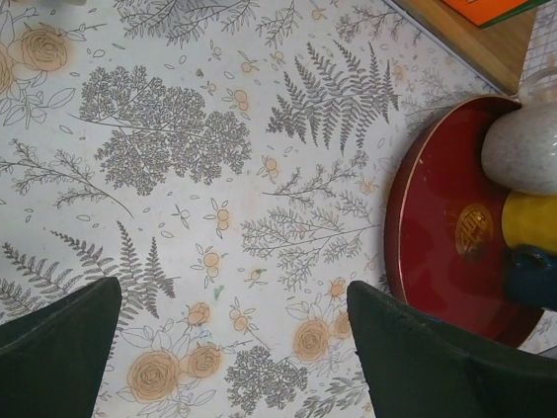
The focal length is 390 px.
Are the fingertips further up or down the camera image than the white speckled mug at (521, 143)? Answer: down
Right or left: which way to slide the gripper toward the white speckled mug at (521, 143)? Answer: right
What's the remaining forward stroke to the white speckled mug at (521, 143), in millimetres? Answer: 245 millimetres
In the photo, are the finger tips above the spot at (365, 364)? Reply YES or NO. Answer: YES
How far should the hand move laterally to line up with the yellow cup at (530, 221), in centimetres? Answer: right 33.7 centimetres
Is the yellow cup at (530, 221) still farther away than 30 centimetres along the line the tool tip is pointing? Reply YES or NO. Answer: NO
